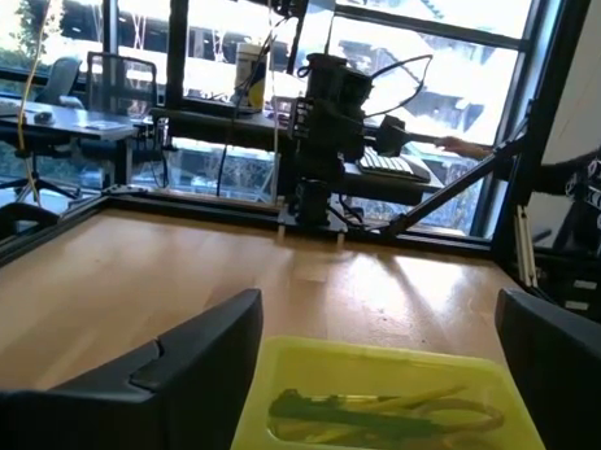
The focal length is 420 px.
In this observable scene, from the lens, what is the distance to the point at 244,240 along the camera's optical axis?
28.16 inches

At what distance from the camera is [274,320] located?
1.599ft

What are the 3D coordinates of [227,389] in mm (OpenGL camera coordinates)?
(-14, -33, -84)

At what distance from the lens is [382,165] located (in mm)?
711

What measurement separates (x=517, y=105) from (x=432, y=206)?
3.06 meters

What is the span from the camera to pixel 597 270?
77.0 centimetres

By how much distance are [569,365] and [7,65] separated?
12.934 feet

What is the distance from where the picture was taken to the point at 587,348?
67 millimetres

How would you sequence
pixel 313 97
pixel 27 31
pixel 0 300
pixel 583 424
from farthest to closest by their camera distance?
pixel 27 31 > pixel 313 97 > pixel 0 300 > pixel 583 424

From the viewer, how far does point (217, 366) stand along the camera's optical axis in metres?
0.08

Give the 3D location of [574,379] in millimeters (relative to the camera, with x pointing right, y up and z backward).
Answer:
(49, -28, -71)

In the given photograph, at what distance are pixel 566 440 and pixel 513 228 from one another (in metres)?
0.76

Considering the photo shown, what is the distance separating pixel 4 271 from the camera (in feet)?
1.69

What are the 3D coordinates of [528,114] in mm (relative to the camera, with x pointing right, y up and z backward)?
(398, 193, -705)

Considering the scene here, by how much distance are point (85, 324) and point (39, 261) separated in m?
0.17

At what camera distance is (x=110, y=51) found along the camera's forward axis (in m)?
3.14

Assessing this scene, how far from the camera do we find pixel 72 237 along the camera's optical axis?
63.5cm

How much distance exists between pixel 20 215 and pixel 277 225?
386 millimetres

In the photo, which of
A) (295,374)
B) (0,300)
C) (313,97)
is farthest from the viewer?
(313,97)

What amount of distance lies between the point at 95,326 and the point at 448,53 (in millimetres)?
3431

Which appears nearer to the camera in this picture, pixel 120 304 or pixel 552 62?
pixel 120 304

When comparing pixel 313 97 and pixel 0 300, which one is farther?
pixel 313 97

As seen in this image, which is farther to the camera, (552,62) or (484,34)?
(484,34)
